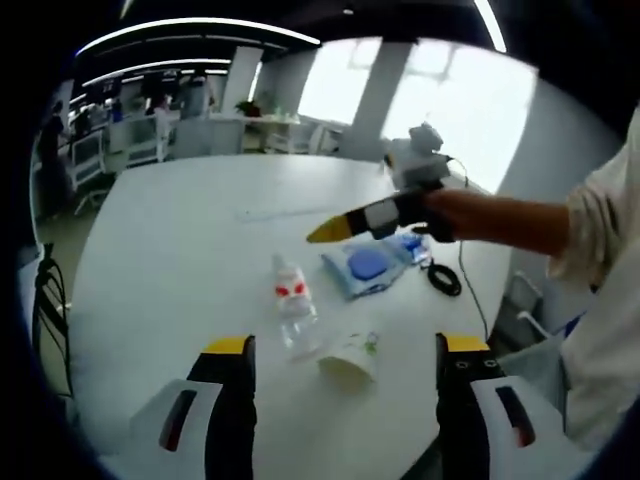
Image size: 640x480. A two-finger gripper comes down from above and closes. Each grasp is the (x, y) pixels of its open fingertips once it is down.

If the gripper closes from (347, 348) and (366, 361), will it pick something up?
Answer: No

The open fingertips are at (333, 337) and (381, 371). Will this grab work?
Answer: Yes

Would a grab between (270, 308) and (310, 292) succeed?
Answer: Yes

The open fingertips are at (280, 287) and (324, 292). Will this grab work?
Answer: No

